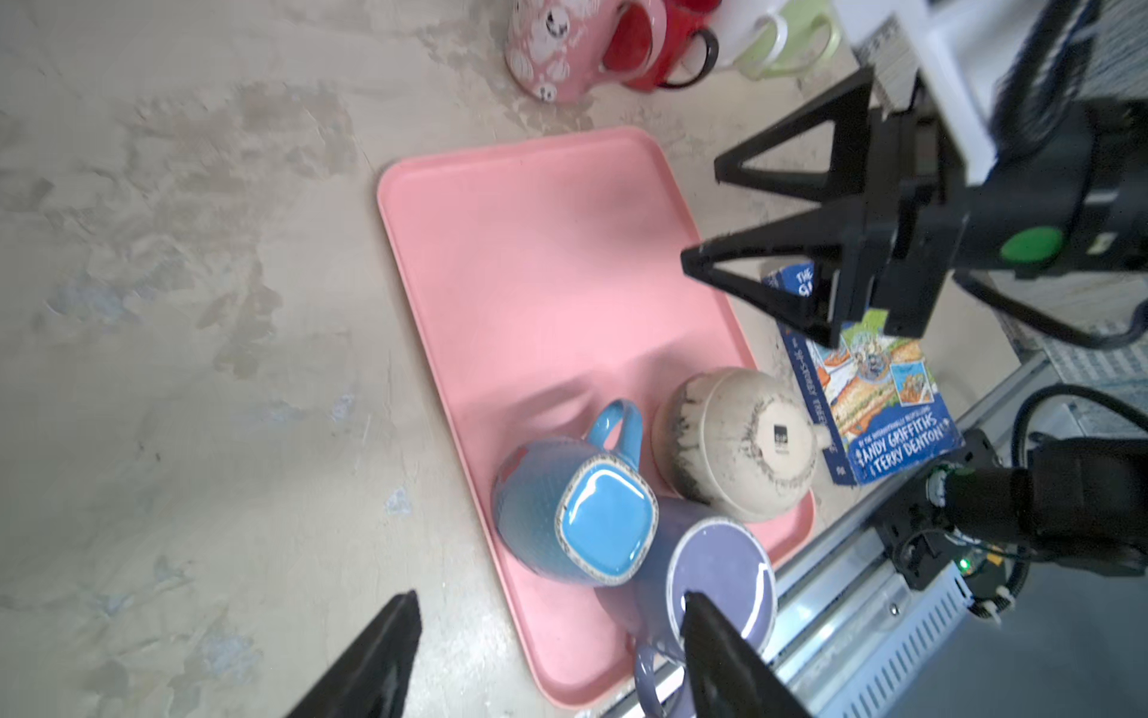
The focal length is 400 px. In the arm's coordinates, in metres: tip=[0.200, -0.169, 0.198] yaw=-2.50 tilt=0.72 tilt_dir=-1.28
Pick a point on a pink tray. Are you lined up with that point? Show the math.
Pink tray: at (540, 235)
Spot straight below the gripper: (468, 486)
Error right in the picture ≈ 0.056 m
Error up in the picture ≈ 0.185 m
Picture right, in the arm's axes = (cos(yaw), sin(yaw)) = (cos(-2.50), sin(-2.50)) = (-0.801, -0.598)
Picture up, in the arm's axes = (-sin(yaw), cos(yaw)) = (0.598, -0.801)
Move = error right * picture right + error up * picture up = 0.056 * (-0.801, -0.598) + 0.185 * (0.598, -0.801) = (0.066, -0.182) m
New position = tip + move = (0.200, -0.169) + (0.066, -0.182) = (0.266, -0.351) m
Length of the move = sqrt(0.066^2 + (-0.182)^2) = 0.194 m
Lined up (within 0.02 m)? 0.194 >= 0.02, so no
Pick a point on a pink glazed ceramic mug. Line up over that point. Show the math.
Pink glazed ceramic mug: at (559, 38)
Spot straight below the gripper: (468, 486)
Error right in the picture ≈ 0.059 m
Error up in the picture ≈ 0.317 m
Picture right, in the arm's axes = (cos(yaw), sin(yaw)) = (cos(-2.50), sin(-2.50)) = (-0.801, -0.598)
Picture up, in the arm's axes = (-sin(yaw), cos(yaw)) = (0.598, -0.801)
Move = error right * picture right + error up * picture up = 0.059 * (-0.801, -0.598) + 0.317 * (0.598, -0.801) = (0.142, -0.289) m
New position = tip + move = (0.200, -0.169) + (0.142, -0.289) = (0.342, -0.458) m
Length of the move = sqrt(0.142^2 + (-0.289)^2) = 0.322 m
Lined up already (within 0.02 m)? 0.322 >= 0.02, so no
